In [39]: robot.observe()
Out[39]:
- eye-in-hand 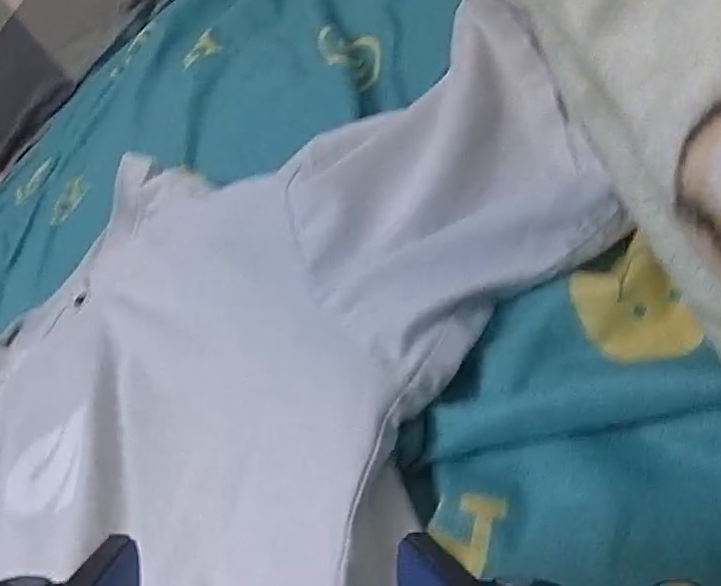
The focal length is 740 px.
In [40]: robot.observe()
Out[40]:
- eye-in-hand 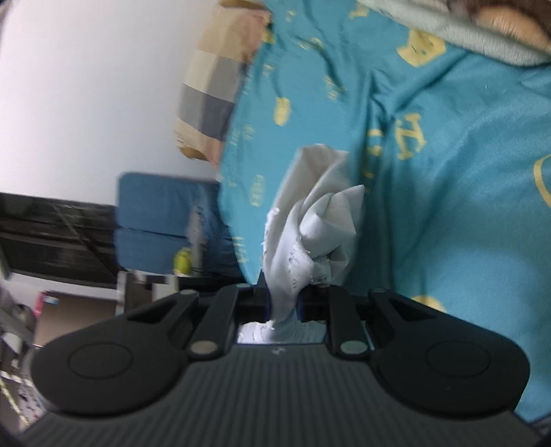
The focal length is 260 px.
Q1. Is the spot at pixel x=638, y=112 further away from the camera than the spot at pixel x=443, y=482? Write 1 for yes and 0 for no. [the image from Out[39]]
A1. 0

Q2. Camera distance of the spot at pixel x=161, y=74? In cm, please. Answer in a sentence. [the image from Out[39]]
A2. Measured from the camera, the spot at pixel x=161, y=74 is 72.4 cm away.

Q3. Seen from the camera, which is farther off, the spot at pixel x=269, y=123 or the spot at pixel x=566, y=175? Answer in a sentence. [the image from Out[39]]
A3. Comparing the spot at pixel x=269, y=123 with the spot at pixel x=566, y=175, the object at greater depth is the spot at pixel x=269, y=123.

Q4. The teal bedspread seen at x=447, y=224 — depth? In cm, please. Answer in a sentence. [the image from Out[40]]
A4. The z-distance from the camera to the teal bedspread seen at x=447, y=224 is 19.5 cm.

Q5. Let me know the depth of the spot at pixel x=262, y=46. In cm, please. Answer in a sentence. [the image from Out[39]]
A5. The depth at the spot at pixel x=262, y=46 is 63.4 cm.

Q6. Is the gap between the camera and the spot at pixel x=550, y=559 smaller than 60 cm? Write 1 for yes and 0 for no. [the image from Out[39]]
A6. 1

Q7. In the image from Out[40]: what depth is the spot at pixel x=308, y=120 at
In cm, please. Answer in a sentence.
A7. Measured from the camera, the spot at pixel x=308, y=120 is 44.5 cm away.

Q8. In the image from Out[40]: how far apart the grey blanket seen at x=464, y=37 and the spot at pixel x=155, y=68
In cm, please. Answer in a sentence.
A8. The grey blanket seen at x=464, y=37 and the spot at pixel x=155, y=68 are 135.8 cm apart.

